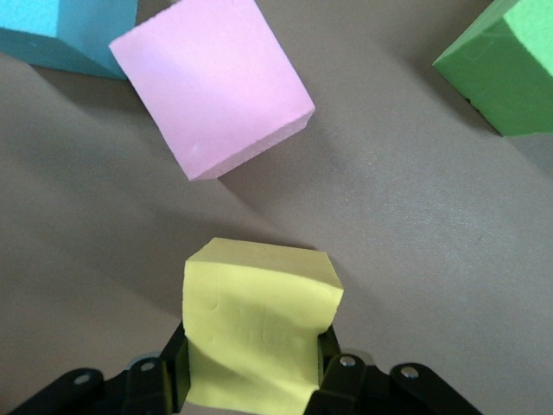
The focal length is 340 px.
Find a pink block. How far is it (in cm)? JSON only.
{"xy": [212, 95], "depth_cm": 13.3}
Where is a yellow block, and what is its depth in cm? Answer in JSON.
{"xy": [260, 334], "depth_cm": 13.1}
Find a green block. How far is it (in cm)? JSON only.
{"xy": [509, 73], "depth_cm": 14.8}
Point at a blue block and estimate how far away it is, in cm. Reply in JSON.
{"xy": [65, 35], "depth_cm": 13.6}
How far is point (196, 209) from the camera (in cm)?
19.7
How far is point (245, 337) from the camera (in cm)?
13.2
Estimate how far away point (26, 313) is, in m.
0.205
